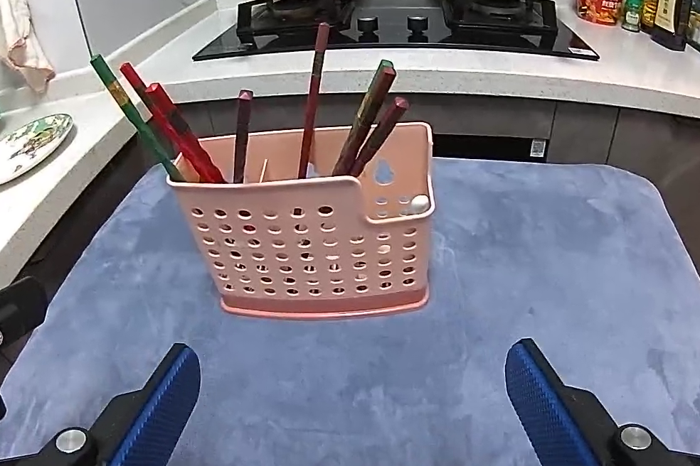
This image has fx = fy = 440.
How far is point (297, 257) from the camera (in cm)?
32.5
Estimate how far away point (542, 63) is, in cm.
64.4
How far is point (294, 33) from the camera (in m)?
0.807
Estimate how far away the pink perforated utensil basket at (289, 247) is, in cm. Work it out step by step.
True size ≈ 17.7 cm
Edges: (191, 231), (431, 216)
Size in the image = √((431 − 191)² + (231 − 216)²) = 240 px
Distance = focal length × true size ÷ size in the image = 440 × 17.7 ÷ 240 = 32.5 cm
